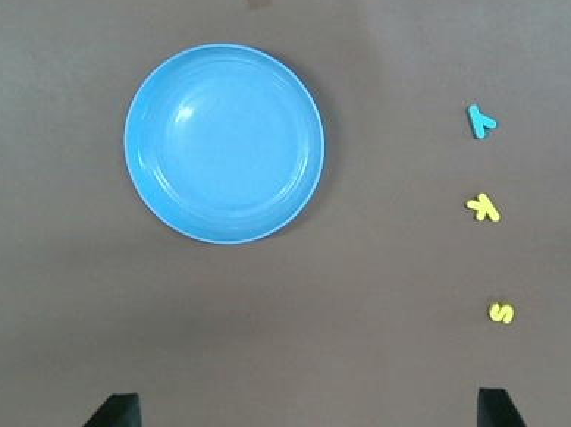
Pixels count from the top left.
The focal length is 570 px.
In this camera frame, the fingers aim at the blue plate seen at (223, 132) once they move up.
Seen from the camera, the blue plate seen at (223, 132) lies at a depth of 57.8 centimeters.
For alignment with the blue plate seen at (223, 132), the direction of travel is left.
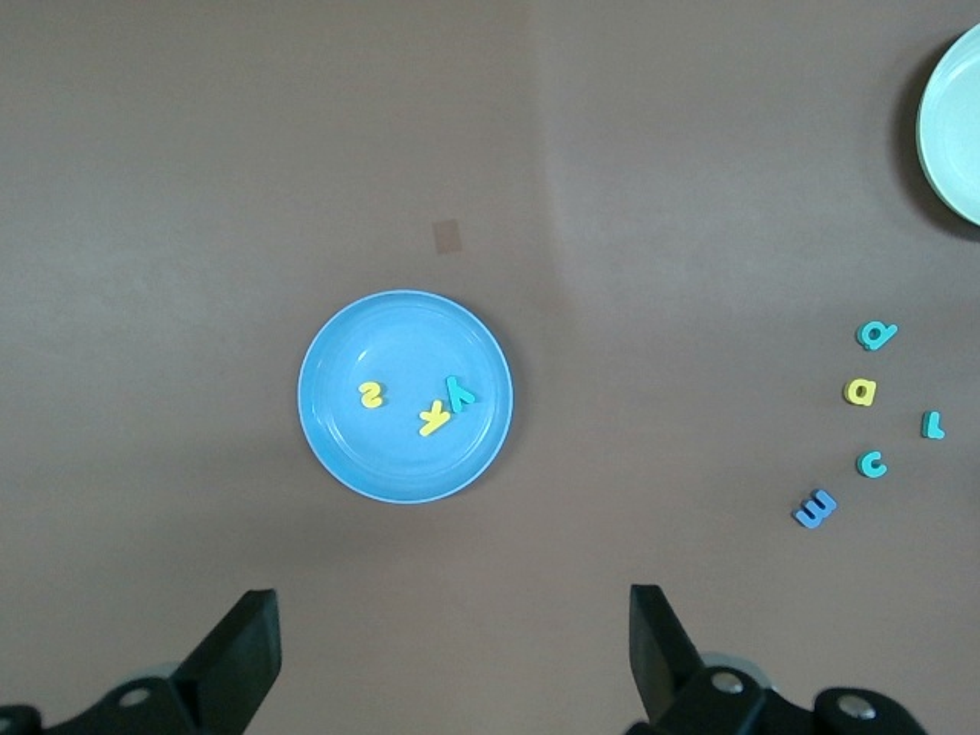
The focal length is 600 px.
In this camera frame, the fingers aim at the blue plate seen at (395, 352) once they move up.
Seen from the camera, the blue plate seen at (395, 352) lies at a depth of 56.0 centimeters.
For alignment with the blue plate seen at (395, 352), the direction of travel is left.
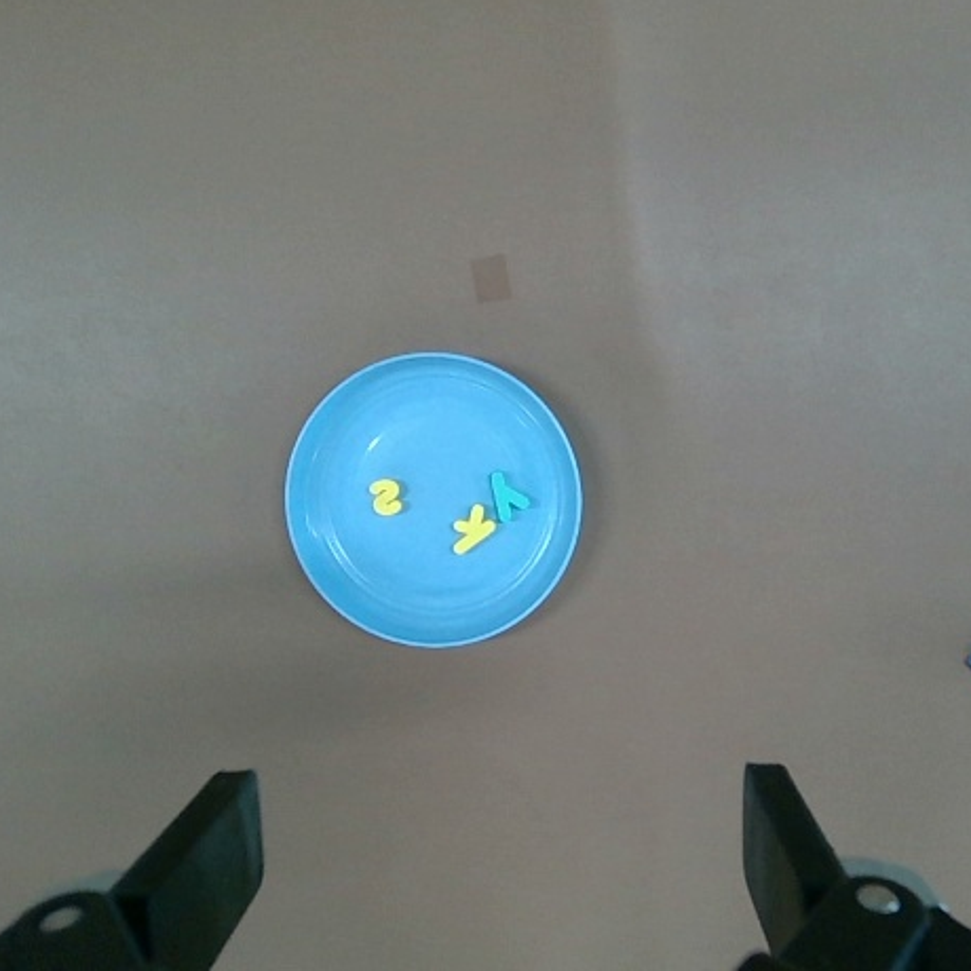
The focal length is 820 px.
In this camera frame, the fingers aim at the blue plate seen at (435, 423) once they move up.
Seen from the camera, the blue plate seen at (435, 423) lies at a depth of 55.9 centimeters.
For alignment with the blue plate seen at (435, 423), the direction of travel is left.
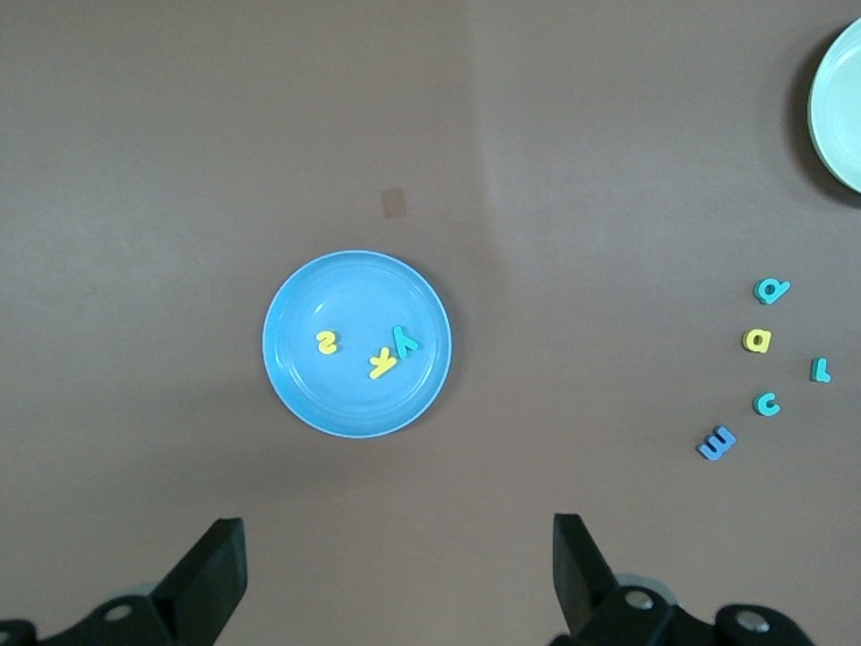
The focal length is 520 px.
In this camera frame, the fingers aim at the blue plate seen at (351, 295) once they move up.
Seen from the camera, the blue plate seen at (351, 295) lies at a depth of 55.8 centimeters.
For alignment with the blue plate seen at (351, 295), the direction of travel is left.
